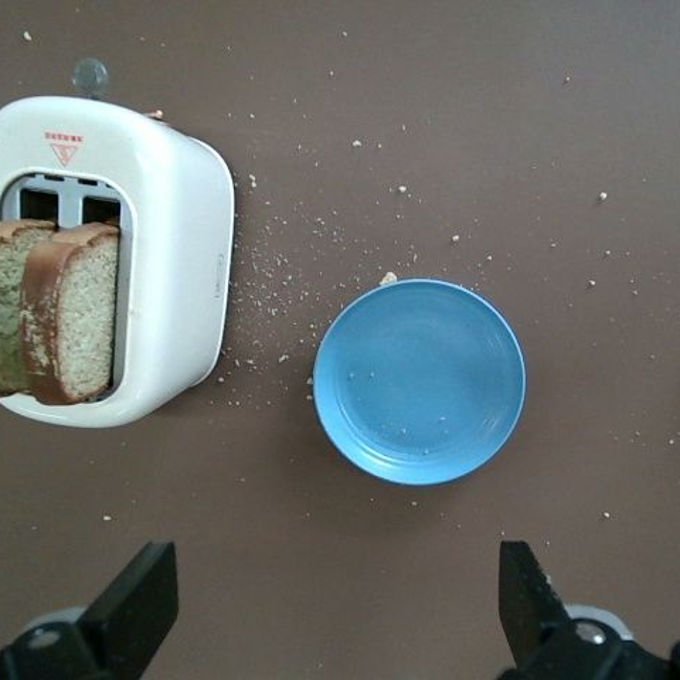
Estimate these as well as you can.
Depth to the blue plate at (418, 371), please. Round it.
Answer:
53 centimetres
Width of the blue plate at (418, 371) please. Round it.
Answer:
20 centimetres
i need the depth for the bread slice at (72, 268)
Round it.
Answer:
31 centimetres
